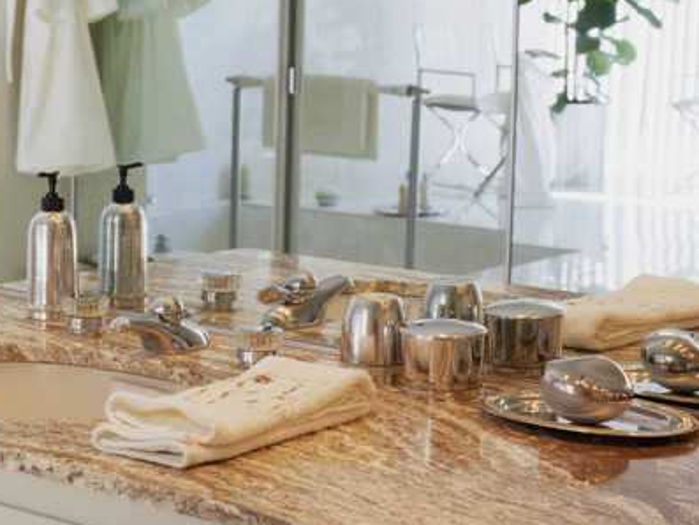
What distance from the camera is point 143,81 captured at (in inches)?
89.4

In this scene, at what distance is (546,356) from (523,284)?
14 centimetres

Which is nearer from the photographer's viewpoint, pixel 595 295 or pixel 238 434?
pixel 238 434

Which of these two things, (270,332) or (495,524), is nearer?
(495,524)

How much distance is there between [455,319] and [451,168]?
0.25 m

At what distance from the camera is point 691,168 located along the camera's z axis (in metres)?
1.68

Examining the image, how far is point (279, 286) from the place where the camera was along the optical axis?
2070mm

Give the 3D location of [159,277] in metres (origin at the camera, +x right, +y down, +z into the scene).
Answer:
(-0.31, 0.02, 2.22)

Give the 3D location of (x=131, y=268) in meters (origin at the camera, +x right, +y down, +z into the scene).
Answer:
(-0.36, 0.01, 2.20)

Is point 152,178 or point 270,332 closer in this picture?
point 270,332

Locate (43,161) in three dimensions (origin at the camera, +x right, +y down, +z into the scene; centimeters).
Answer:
(-54, -18, 240)

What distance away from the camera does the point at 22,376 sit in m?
1.96

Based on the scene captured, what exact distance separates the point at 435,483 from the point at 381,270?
718 millimetres

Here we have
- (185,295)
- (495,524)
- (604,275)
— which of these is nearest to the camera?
(495,524)

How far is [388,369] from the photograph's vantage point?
1.74 m

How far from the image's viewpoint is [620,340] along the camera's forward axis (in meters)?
1.78

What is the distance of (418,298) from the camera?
75.4 inches

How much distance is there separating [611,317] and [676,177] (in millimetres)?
217

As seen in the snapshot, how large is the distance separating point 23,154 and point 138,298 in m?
0.42

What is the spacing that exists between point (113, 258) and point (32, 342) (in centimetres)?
28

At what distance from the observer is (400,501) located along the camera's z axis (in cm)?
124

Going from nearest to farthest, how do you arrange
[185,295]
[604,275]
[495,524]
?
[495,524] → [604,275] → [185,295]

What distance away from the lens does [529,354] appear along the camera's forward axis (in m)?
1.75
